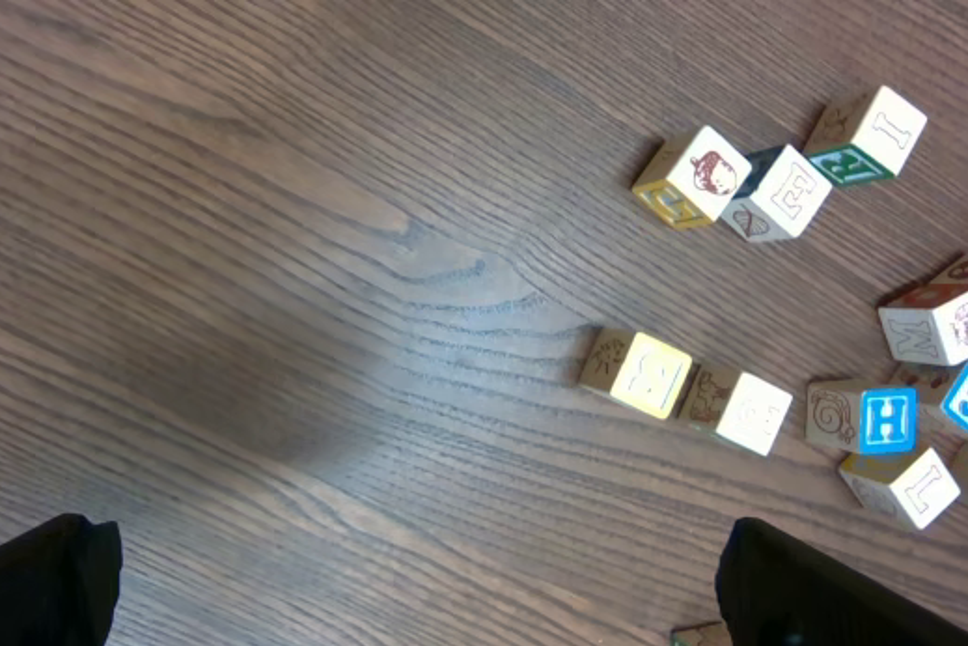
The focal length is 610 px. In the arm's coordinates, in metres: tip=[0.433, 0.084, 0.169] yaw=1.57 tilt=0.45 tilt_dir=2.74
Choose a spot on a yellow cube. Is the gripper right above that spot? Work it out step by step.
Yellow cube: pixel (636, 370)
Where the gripper would land: (320, 395)
Error right in the picture ≈ 0.134 m
Error up in the picture ≈ 0.013 m
Picture right, in the arm's axes = (cos(yaw), sin(yaw)) = (cos(1.57), sin(1.57)) = (0.001, 1.000)
Picture up, in the arm's axes = (-sin(yaw), cos(yaw)) = (-1.000, 0.001)
Move = error right * picture right + error up * picture up = 0.134 * (0.001, 1.000) + 0.013 * (-1.000, 0.001) = (-0.013, 0.134) m
New position = tip + move = (0.433, 0.084) + (-0.013, 0.134) = (0.420, 0.218) m
Distance to move = sqrt((-0.013)^2 + 0.134^2) = 0.135 m
Lined up (within 0.02 m)? 0.135 >= 0.02, so no
